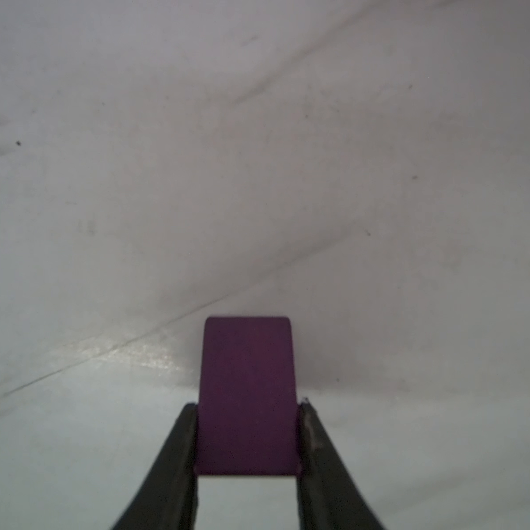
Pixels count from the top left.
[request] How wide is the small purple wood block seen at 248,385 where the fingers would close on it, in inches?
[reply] roughly 1.1 in
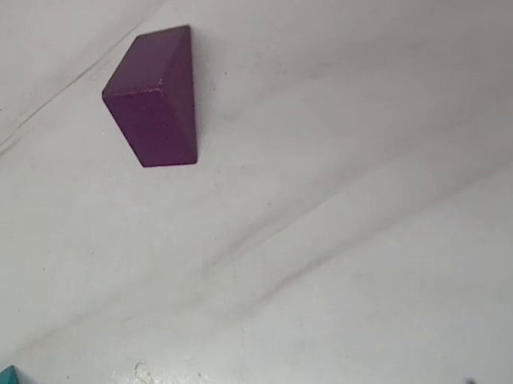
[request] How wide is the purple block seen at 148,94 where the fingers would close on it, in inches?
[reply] roughly 1.5 in
